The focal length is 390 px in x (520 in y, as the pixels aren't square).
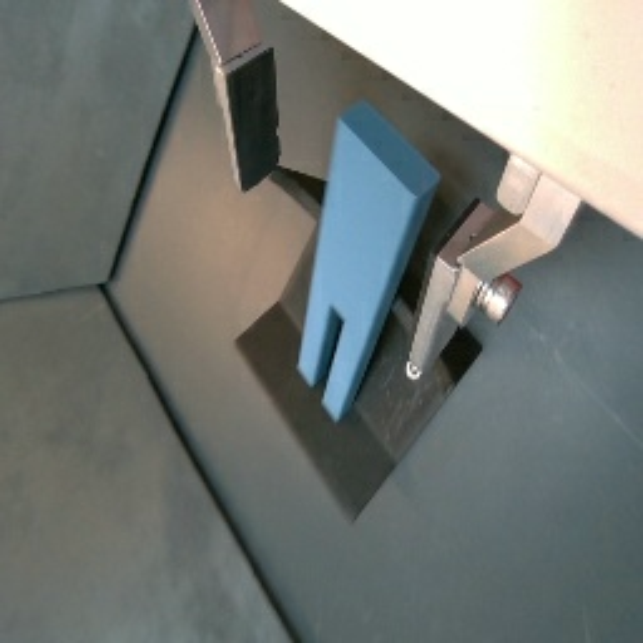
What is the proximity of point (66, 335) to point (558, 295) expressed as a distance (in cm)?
42.2

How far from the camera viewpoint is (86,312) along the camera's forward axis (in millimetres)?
401

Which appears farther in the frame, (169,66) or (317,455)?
(169,66)

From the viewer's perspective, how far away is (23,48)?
309 millimetres

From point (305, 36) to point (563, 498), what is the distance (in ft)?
0.872

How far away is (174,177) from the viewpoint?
344 mm

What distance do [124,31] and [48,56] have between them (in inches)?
2.52

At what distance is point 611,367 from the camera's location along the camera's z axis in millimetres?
194

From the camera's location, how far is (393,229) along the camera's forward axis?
146mm

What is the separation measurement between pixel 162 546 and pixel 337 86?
303mm

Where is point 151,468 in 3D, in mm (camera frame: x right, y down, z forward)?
(-145, 98, 348)

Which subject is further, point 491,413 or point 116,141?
point 116,141

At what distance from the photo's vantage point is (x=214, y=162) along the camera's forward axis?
31.8 centimetres

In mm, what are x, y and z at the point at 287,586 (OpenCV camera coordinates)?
(-22, 161, 315)

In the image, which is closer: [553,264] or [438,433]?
[553,264]

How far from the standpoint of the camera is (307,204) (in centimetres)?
20.5

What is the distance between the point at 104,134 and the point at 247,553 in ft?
0.988

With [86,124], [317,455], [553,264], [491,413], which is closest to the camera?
[553,264]

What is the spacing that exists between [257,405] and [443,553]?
0.515 ft

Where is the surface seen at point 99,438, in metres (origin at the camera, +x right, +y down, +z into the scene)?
(-0.197, 0.080, 0.356)

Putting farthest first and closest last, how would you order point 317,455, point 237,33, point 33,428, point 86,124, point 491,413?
point 33,428
point 86,124
point 317,455
point 491,413
point 237,33

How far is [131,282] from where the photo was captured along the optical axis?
38.9 cm

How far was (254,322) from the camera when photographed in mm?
280
